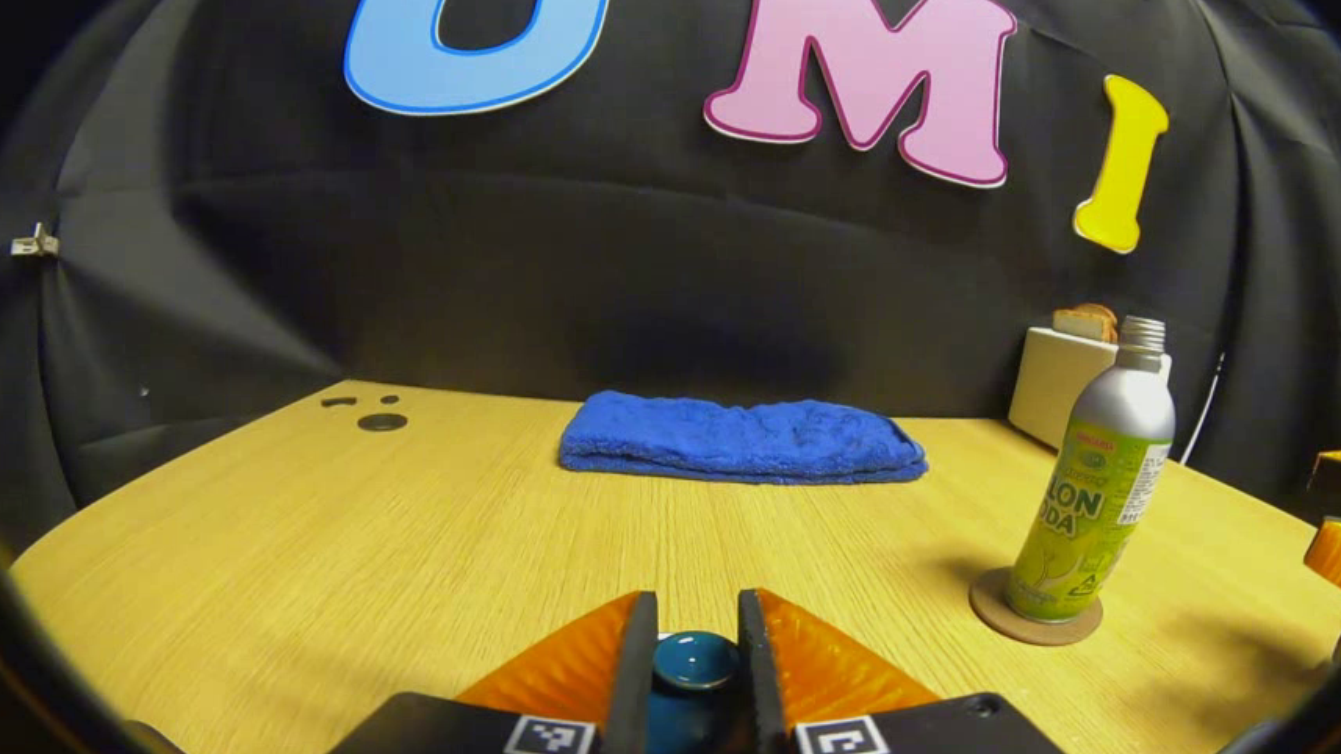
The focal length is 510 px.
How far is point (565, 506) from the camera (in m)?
0.323
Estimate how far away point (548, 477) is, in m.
0.367
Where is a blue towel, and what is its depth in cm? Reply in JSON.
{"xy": [787, 445], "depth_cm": 42.5}
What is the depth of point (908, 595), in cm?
23.8
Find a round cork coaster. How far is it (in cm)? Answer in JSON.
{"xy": [1031, 632], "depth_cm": 18.6}
